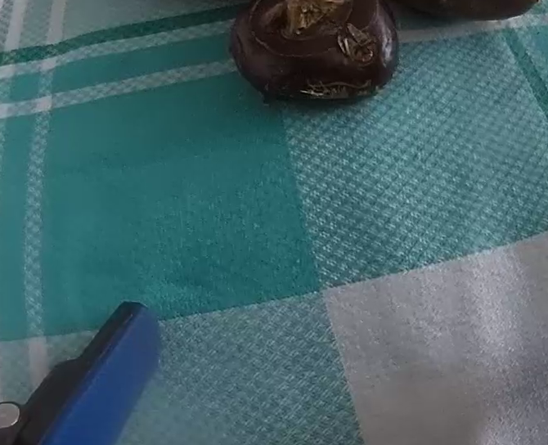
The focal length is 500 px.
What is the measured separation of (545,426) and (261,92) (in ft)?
0.383

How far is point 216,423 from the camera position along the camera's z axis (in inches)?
4.46

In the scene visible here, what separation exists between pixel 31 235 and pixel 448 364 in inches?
4.57

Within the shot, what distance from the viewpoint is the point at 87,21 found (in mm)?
161

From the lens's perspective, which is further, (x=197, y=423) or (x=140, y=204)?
(x=140, y=204)

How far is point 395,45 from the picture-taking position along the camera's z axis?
129mm

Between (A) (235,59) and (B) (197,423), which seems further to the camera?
(A) (235,59)

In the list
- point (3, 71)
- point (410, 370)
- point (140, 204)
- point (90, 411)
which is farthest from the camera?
point (3, 71)

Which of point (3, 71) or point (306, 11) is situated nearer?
point (306, 11)

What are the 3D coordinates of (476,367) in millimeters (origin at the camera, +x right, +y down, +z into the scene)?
(47, 36, 112)

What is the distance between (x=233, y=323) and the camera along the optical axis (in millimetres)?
121

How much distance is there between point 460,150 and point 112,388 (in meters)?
0.107

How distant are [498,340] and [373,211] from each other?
46 mm

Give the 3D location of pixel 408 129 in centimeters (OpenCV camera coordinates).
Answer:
(3.7, -2.6, 13.6)

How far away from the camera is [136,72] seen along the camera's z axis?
0.497ft

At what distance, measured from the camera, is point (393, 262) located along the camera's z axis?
0.123m

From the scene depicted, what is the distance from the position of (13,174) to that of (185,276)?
0.215 ft

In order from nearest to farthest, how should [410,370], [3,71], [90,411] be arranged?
[90,411], [410,370], [3,71]

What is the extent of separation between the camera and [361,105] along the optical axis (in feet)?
0.459

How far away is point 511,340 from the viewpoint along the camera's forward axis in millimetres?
113

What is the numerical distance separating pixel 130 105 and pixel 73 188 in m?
0.031

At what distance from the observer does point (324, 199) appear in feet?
0.429

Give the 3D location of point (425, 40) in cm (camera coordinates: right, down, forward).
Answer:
(4.8, -5.8, 14.9)
